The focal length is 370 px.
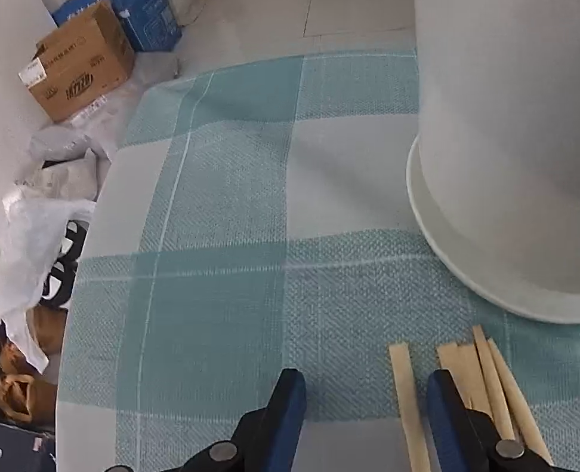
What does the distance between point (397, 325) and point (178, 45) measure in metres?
1.326

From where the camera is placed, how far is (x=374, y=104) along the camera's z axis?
185 millimetres

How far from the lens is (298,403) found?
0.105 meters

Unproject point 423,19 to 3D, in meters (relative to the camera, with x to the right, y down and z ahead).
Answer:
(0.029, -0.055, 0.076)

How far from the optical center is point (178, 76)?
1025mm

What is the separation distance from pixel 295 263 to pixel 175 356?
6.2 cm

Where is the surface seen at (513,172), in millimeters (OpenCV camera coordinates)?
(47, -16, 69)

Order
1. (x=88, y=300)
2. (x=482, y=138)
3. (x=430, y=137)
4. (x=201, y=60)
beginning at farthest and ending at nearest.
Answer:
1. (x=201, y=60)
2. (x=88, y=300)
3. (x=430, y=137)
4. (x=482, y=138)

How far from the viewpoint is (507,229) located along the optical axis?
85 millimetres

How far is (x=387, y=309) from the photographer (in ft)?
0.423

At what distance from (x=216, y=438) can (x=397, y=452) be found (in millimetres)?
66

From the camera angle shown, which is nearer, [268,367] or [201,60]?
[268,367]

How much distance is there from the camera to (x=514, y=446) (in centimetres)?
6.2

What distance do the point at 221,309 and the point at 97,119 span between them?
34.69 inches

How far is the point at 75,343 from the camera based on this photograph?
0.503 feet

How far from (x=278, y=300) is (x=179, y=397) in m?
0.056

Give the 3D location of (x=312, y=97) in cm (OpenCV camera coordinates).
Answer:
(1.0, -7.7, 19.6)

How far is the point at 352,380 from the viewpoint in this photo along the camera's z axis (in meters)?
0.119

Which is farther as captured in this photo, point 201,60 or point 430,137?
point 201,60

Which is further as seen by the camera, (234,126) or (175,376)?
(234,126)

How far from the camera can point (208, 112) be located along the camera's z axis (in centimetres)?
20.8

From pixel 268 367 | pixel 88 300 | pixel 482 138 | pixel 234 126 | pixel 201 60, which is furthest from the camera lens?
pixel 201 60

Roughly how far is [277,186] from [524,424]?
0.140 meters
